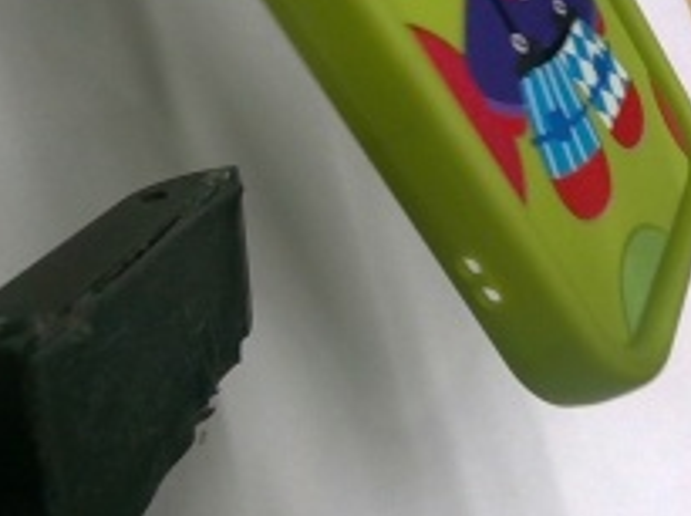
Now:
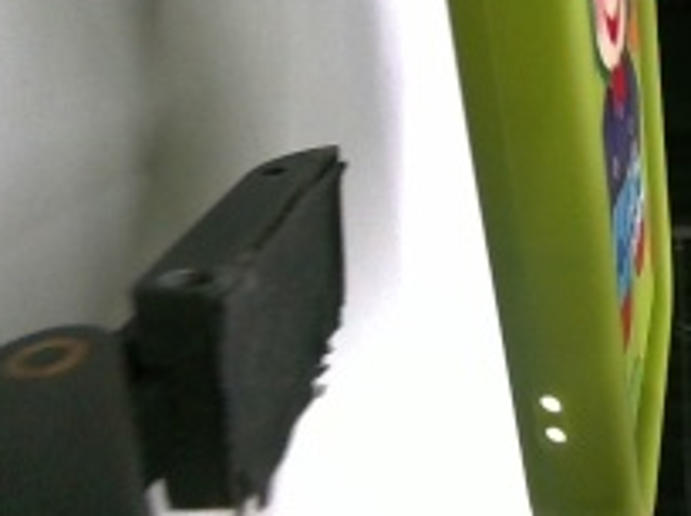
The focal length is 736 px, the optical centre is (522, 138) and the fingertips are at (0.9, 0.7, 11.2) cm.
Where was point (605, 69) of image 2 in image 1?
out of view
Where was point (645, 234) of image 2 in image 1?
[642, 109]
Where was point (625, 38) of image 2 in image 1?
out of view
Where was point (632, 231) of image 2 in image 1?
[591, 104]
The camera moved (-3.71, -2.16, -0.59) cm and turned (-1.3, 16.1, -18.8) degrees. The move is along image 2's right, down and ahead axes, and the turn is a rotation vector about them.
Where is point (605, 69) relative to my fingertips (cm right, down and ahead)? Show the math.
Same point in image 1: out of view, so can't triangulate
Estimated depth ~ 9.8 cm
Right of the camera = (x - centre x) * depth / focal length = (605 - 522) * 9.8 / 736 = 1.1 cm
Down from the camera = (y - centre y) * depth / focal length = (69 - 138) * 9.8 / 736 = -0.9 cm
Offset = (right, down, depth) - fingertips = (1.1, -0.9, 9.8) - (0.9, 0.7, 11.2) = (0.2, -1.6, -1.4) cm
If I closed now, would that point be between the fingertips? no
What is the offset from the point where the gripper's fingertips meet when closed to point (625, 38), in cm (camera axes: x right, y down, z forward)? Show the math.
Same point in image 1: out of view, so can't triangulate
Estimated depth ~ 11.5 cm
Right of the camera = (x - centre x) * depth / focal length = (625 - 522) * 11.5 / 736 = 1.6 cm
Down from the camera = (y - centre y) * depth / focal length = (38 - 138) * 11.5 / 736 = -1.6 cm
Offset = (right, down, depth) - fingertips = (1.6, -1.6, 11.5) - (0.9, 0.7, 11.2) = (0.7, -2.3, 0.3) cm
If I closed now, would that point be between the fingertips? no
